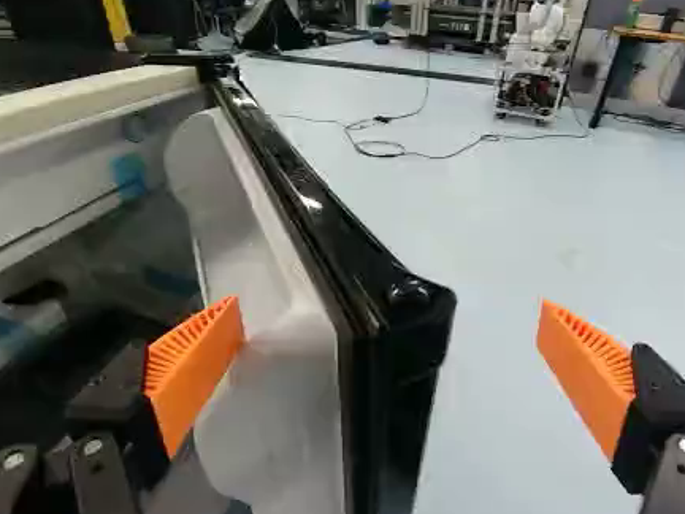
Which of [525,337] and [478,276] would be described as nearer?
[525,337]

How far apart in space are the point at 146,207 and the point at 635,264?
168.2 centimetres

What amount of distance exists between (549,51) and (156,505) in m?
3.25

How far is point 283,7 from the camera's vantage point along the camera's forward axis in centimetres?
475.7

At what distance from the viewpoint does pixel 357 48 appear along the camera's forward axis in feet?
17.14

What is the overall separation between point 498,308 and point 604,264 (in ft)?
1.92

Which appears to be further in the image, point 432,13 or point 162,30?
point 432,13

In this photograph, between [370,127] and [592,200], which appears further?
[370,127]

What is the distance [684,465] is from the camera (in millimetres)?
91

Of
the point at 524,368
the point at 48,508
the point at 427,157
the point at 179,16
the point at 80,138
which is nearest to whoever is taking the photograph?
the point at 48,508

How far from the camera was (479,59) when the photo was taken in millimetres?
4758

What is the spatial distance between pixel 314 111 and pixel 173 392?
3009 mm

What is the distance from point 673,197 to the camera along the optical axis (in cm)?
182.6

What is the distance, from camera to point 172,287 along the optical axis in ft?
2.36

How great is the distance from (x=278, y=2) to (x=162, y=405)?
5667 millimetres

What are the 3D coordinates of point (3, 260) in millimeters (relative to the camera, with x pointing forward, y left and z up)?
(413, 327, -2)

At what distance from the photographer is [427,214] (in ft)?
5.54

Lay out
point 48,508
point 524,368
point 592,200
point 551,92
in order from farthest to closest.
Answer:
point 551,92 > point 592,200 > point 524,368 > point 48,508

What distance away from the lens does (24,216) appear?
0.42 meters

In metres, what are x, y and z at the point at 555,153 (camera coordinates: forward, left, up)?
(2.305, -1.422, 0.689)

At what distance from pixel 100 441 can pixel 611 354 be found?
0.542 ft

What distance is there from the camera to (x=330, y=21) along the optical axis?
274.68 inches

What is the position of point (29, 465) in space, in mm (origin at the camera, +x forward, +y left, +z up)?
(113, 80, -54)
